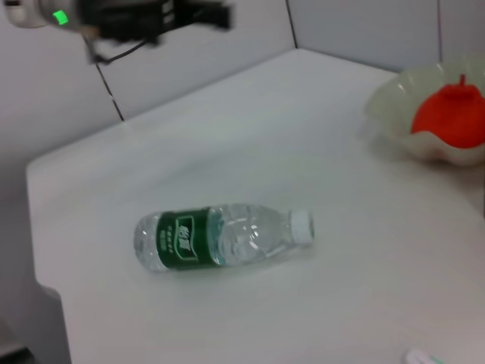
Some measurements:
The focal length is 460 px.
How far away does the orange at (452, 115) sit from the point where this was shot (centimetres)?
48
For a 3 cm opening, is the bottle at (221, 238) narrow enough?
Nope
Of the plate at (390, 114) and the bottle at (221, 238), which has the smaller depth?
bottle
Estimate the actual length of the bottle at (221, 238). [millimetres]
182
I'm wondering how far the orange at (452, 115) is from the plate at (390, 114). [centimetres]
9
